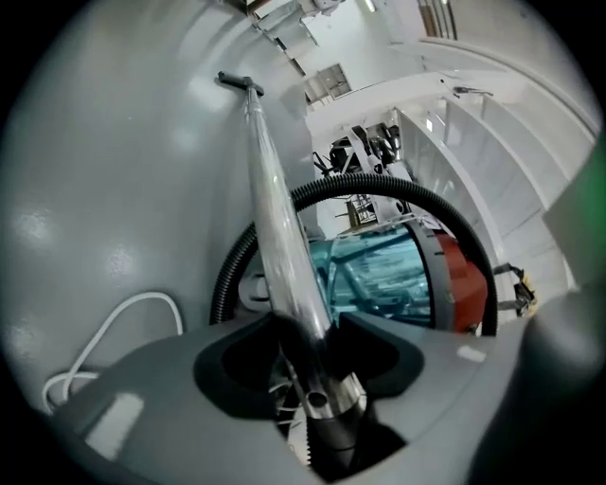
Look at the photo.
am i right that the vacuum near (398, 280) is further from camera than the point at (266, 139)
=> Yes
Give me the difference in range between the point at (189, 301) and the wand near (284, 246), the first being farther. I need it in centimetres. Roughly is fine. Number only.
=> 8
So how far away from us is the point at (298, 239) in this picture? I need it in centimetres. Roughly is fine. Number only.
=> 10
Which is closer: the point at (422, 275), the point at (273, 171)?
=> point at (273, 171)
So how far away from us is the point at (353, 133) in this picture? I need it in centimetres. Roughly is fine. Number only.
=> 74
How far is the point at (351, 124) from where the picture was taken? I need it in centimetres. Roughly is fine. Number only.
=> 85
